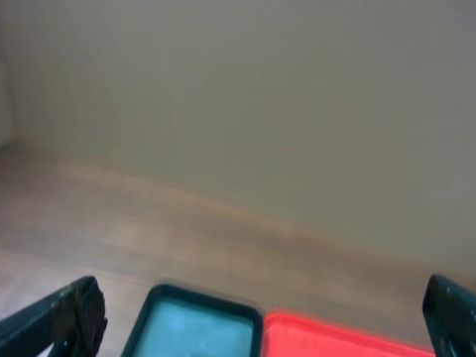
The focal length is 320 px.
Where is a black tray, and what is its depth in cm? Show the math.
Position in the image: (180, 300)
Edges: (137, 320), (262, 320)
Size in the image = 262 - 137 = 125 px
Real size ≈ 19.1 cm
Depth = focal length * real size / size in the image = 320 * 19.1 / 125 = 48.9 cm
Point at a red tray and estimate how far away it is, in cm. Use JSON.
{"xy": [297, 337], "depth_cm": 54.4}
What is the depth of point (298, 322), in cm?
55.8
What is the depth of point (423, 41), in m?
0.534
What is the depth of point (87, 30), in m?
0.590
